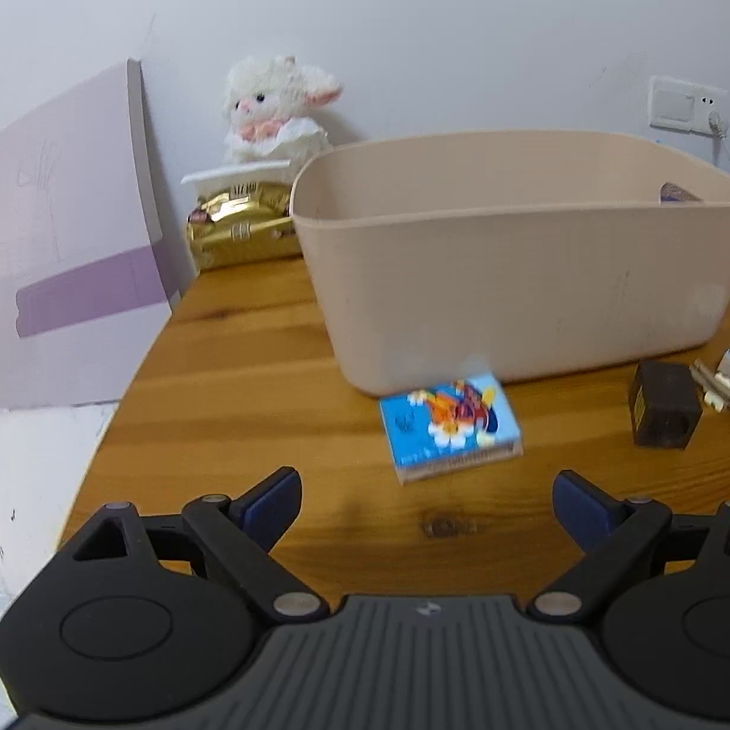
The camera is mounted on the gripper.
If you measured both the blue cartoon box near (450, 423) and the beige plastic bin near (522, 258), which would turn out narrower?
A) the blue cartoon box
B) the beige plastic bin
A)
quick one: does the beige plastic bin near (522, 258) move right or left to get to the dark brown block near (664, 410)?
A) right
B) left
A)
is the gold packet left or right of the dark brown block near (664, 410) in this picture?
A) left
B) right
A)
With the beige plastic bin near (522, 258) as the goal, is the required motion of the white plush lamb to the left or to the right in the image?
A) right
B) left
A)
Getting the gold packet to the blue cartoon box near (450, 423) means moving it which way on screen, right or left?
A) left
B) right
B)
